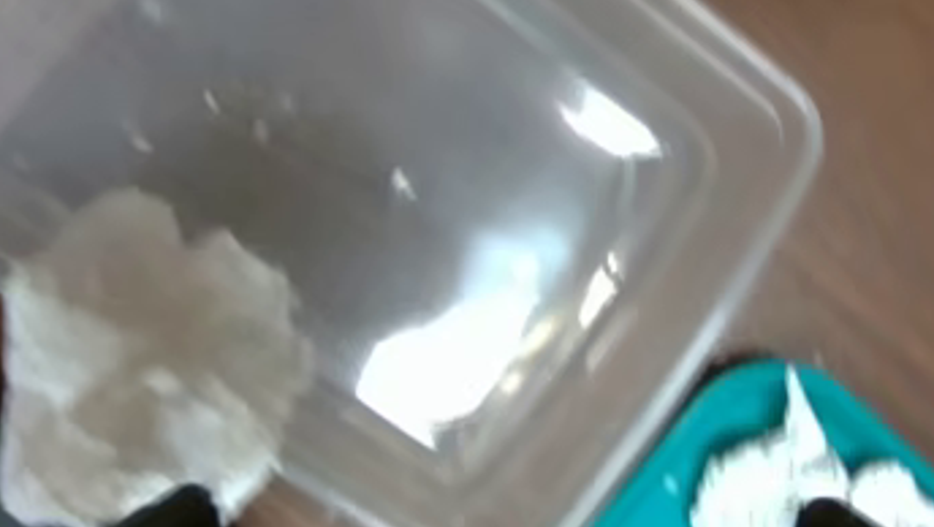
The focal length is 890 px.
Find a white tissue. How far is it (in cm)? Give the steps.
Location: (161, 362)
Edge pixels: (5, 359), (309, 373)
Span in the image = √((309 − 5)² + (373 − 359)²) = 304 px
True span ≈ 8.5 cm
Depth = focal length × true span / span in the image = 890 × 8.5 / 304 = 24.9 cm
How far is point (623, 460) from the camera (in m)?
0.28
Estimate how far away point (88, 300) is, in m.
0.24
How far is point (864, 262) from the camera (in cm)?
39.5
